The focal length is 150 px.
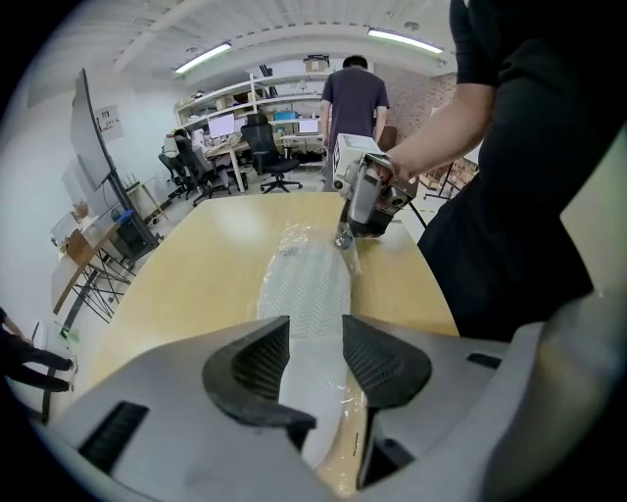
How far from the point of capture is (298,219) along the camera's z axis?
337 millimetres

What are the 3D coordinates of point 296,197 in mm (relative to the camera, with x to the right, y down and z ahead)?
(-55, -138, 420)

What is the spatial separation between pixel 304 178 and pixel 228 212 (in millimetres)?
2569

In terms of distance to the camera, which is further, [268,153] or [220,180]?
[220,180]

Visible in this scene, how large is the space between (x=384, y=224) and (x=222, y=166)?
2905 millimetres

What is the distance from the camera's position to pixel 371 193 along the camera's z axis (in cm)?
18.1

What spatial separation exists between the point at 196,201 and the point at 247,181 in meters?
1.03

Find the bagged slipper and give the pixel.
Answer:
(309, 279)

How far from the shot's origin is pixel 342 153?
211mm

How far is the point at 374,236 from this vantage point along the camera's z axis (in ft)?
0.82

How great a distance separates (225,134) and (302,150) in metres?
1.58

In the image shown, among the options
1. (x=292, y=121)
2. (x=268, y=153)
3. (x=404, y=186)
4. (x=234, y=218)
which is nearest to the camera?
(x=404, y=186)

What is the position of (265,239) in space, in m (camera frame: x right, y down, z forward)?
(-0.100, -0.010, 0.287)

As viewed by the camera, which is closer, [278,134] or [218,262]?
[218,262]

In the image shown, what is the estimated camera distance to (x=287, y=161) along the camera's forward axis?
1991 mm

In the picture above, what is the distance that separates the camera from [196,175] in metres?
1.78

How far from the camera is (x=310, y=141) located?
259.5 centimetres

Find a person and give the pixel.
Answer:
(353, 98)

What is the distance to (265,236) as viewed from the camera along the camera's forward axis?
293 mm
